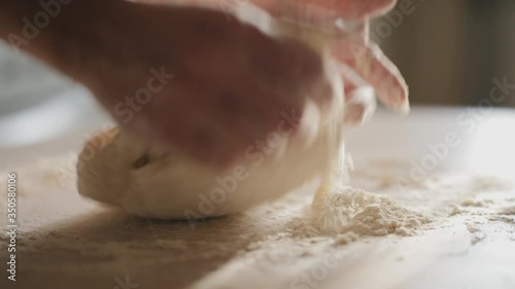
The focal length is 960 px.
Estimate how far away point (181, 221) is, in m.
0.75
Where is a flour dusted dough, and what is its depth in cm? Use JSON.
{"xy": [203, 184], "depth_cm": 71.8}
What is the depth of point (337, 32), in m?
0.74
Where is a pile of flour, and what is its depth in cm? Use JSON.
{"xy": [364, 214], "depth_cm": 73.5}
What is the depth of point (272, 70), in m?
0.67
